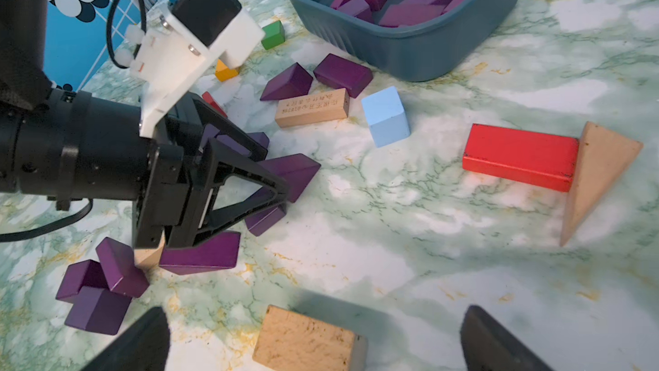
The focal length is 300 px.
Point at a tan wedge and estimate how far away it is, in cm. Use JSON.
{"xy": [597, 176], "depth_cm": 16.0}
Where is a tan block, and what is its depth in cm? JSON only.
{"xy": [308, 350], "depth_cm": 16.7}
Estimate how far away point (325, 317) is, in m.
0.200
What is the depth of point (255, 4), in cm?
49.4
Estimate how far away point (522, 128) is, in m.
0.221
